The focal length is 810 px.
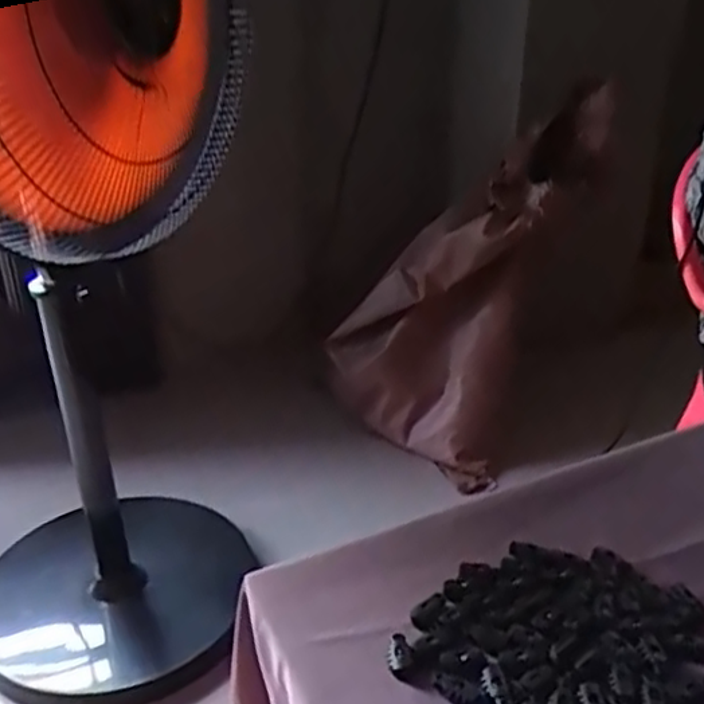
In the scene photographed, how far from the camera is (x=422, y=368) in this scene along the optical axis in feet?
5.045

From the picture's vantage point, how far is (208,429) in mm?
1909

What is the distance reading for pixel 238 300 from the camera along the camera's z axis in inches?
65.74

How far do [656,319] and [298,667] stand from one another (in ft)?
4.225

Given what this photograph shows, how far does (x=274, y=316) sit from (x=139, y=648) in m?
0.723

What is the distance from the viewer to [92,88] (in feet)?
2.177

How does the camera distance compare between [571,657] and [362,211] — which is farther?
[362,211]

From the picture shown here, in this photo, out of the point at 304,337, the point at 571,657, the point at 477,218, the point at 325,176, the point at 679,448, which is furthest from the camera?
the point at 304,337

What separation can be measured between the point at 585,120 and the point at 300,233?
23.08 inches

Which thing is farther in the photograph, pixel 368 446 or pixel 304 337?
pixel 304 337

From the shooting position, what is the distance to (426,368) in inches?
60.50

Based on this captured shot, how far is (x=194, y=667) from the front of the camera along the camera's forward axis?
1.172 meters

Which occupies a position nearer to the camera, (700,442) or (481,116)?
(700,442)

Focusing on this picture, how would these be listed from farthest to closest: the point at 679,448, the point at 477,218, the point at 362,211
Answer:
1. the point at 362,211
2. the point at 477,218
3. the point at 679,448

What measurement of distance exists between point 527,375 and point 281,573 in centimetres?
101.7

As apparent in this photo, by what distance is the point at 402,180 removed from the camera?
1.722m

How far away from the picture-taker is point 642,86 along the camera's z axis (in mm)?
1521

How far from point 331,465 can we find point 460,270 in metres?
0.462

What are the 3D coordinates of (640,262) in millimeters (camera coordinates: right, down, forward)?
(720, -223, 2011)

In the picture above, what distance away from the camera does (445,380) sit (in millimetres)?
1535

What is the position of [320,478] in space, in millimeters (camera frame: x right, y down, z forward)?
(-61, 244, 1548)

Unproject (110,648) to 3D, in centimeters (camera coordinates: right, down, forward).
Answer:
(-41.3, 50.7, 138.1)

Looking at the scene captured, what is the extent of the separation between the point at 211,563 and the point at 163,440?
0.522 meters
